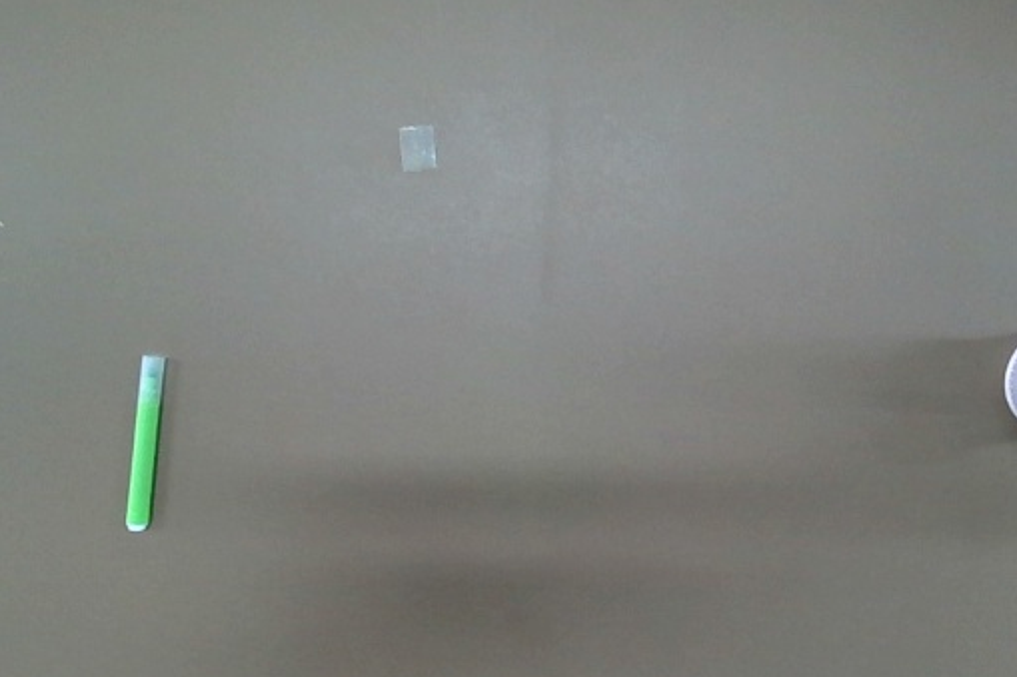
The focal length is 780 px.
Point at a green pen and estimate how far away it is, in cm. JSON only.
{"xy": [146, 444], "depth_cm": 56.8}
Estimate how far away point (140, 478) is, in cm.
57.2
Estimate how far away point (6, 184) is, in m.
0.546
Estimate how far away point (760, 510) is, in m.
0.581
